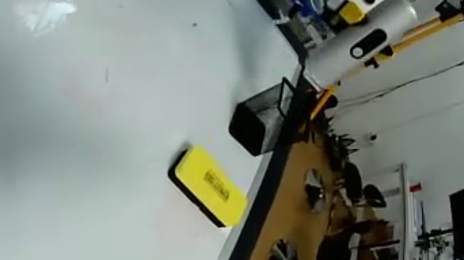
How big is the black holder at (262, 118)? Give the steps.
True size: about 10.7 cm
Edge pixels: (246, 149), (270, 86)
Size in the image = sqrt((270 - 246)^2 + (149 - 86)^2) = 67 px
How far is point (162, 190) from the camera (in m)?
0.33
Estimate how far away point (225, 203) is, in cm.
35.5
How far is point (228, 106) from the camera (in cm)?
45.6
